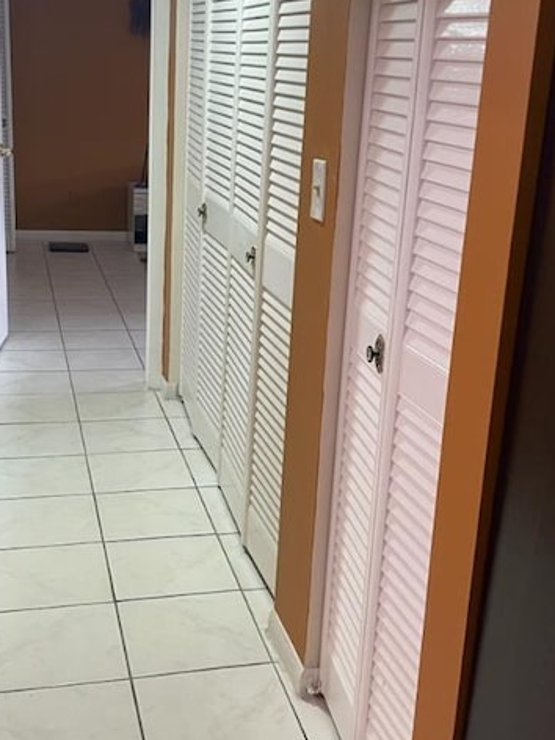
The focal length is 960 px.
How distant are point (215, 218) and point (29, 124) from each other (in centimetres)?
399

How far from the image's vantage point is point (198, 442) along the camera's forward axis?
144 inches

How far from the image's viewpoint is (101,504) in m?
3.14

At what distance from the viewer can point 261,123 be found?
2608 mm

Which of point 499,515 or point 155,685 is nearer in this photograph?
point 499,515

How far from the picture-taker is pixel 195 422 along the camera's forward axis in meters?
3.71

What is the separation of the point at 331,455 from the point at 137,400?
208 centimetres

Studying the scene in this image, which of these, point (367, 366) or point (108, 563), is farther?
point (108, 563)

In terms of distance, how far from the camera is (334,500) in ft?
6.93

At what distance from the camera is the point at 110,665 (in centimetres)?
235

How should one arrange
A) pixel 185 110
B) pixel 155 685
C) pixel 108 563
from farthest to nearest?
pixel 185 110
pixel 108 563
pixel 155 685

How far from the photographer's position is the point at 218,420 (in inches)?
129

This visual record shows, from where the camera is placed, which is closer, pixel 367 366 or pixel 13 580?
pixel 367 366

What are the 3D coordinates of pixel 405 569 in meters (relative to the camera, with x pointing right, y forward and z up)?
(0.23, 1.74, -0.36)

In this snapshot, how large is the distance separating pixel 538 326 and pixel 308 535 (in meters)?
1.09

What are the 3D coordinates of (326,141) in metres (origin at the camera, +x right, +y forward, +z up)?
(0.10, 1.98, 0.47)

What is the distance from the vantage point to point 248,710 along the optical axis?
87.7 inches

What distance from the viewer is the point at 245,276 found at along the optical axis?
112 inches

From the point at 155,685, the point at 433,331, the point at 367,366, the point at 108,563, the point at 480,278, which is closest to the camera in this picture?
the point at 480,278

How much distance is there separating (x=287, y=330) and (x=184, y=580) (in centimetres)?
83

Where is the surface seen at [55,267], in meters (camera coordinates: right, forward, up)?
(-1.45, 6.25, 0.67)

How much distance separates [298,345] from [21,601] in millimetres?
1056

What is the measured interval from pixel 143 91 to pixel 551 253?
605 centimetres
